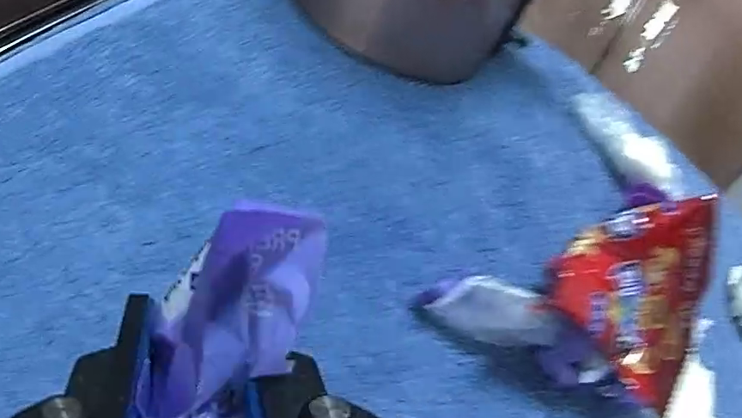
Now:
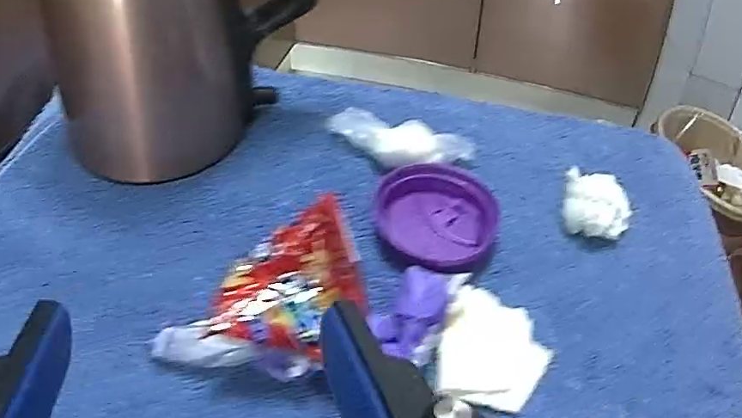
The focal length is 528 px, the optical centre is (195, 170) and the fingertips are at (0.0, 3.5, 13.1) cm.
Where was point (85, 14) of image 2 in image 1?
out of view
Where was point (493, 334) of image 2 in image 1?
[695, 389]
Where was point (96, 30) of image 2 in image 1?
out of view
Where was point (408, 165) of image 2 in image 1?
[646, 183]
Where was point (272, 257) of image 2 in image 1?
[631, 235]
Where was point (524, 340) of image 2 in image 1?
[708, 404]
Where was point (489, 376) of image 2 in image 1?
out of view
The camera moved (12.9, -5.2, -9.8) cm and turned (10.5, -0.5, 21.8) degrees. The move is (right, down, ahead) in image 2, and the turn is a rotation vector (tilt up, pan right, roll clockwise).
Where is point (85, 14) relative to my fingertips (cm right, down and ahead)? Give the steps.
Match in image 1: out of view, so can't triangulate
Depth ≈ 32.2 cm
Right of the camera ≈ -7.0 cm
Down from the camera ≈ -10.0 cm
Offset = (right, down, depth) − fingertips = (-7.0, -10.0, 32.2) − (0.0, 3.5, 13.1) = (-7.0, -13.5, 19.1) cm
Between the fingers? no
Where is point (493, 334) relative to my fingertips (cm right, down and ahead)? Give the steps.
Match in image 1: (695, 389)
Lens distortion: too large to triangulate
Depth ≈ 24.2 cm
Right of the camera ≈ 16.0 cm
Down from the camera ≈ 8.8 cm
Offset = (right, down, depth) − fingertips = (16.0, 8.8, 24.2) − (0.0, 3.5, 13.1) = (16.0, 5.3, 11.1) cm
Between the fingers? no
